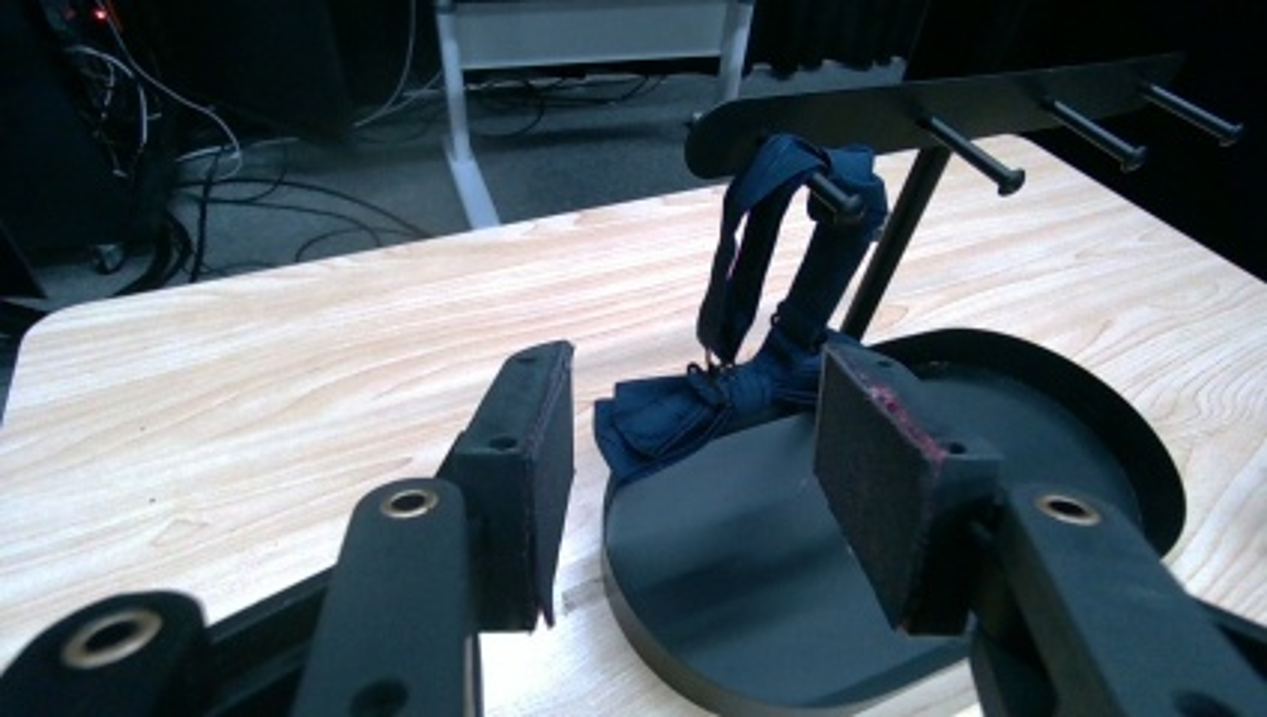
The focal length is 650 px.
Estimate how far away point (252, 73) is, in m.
1.39
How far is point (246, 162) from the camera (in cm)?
154.6
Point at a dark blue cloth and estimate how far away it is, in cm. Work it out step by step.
Pixel: (667, 413)
Endpoints: (668, 463), (861, 147)
Apparent size = sqrt((861 - 668)**2 + (463 - 147)**2) = 370 px
Physical size ~ 12.4 cm
Depth = focal length * physical size / apparent size = 650 * 12.4 / 370 = 21.8 cm
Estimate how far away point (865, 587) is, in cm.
29.1
